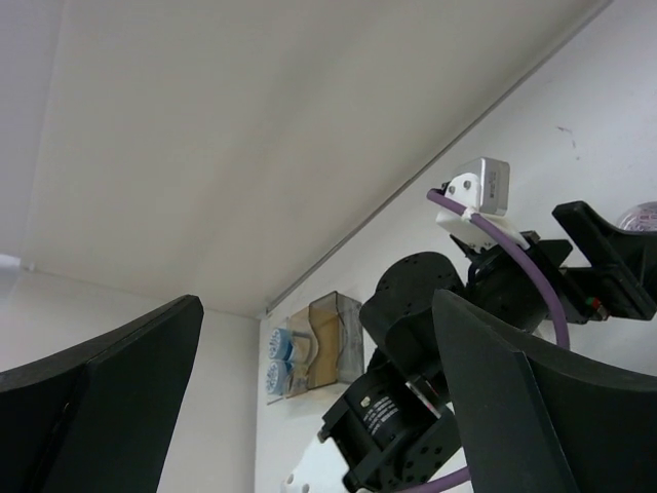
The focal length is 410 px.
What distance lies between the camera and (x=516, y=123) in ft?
1.87

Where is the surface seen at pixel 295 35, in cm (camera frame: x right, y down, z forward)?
(-4.7, -28.2, 53.2)

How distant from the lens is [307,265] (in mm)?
957

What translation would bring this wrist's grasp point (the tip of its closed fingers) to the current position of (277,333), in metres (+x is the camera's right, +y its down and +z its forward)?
(-0.101, 0.149, 0.668)

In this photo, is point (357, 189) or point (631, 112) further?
point (357, 189)

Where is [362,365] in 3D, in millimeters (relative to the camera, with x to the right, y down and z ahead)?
(54, 194, 680)

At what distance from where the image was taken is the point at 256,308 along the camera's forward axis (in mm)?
1106

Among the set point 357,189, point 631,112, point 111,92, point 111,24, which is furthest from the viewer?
point 357,189

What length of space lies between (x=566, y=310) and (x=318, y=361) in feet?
1.51

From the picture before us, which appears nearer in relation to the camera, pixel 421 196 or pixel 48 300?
pixel 421 196

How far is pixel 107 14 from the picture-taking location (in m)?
0.50

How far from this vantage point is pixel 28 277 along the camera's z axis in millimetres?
887

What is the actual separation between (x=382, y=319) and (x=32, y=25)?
57.8cm

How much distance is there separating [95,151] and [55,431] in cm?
70.7

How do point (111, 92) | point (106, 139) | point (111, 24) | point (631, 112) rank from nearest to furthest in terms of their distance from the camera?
point (631, 112)
point (111, 24)
point (111, 92)
point (106, 139)

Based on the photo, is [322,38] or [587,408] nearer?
[587,408]

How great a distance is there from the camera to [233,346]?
3.523ft

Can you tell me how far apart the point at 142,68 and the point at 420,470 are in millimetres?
585

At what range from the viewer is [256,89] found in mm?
591

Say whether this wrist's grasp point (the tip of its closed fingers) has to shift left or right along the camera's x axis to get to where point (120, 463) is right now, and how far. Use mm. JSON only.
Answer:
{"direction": "left", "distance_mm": 43}

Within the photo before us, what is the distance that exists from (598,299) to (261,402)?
81.6cm

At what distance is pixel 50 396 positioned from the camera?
6.9cm

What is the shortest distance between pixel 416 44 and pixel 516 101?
169mm

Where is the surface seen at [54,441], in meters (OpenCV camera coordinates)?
(-0.049, 0.034, 0.071)

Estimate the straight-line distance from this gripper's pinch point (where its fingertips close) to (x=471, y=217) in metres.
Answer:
0.17

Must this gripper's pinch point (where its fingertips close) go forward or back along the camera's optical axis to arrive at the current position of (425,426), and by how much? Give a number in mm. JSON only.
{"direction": "forward", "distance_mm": 122}

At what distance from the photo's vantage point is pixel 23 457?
6.4 cm
